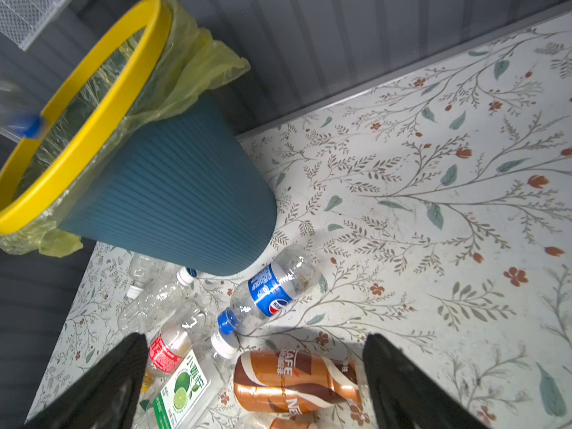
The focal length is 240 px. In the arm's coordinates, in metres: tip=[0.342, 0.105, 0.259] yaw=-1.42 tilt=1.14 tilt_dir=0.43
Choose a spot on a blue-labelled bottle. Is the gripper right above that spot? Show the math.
Blue-labelled bottle: pixel (290, 276)
Where the gripper would land: (363, 370)
Offset right in the image ~ -0.054 m
Offset up in the image ~ 0.094 m
Image right, in the arm's axes = (cos(yaw), sin(yaw)) = (cos(-1.42), sin(-1.42)) = (0.150, -0.989)
Image up, in the arm's axes = (-sin(yaw), cos(yaw)) = (0.989, 0.150)
Move = offset right * image right + offset up * image up = -0.054 * (0.150, -0.989) + 0.094 * (0.989, 0.150) = (0.085, 0.068) m
Goal = tip + move = (0.342, 0.105) + (0.085, 0.068) = (0.427, 0.173) m
Distance to move = sqrt(0.085**2 + 0.068**2) = 0.109 m
Lined up (within 0.02 m)? 0.109 >= 0.02, so no
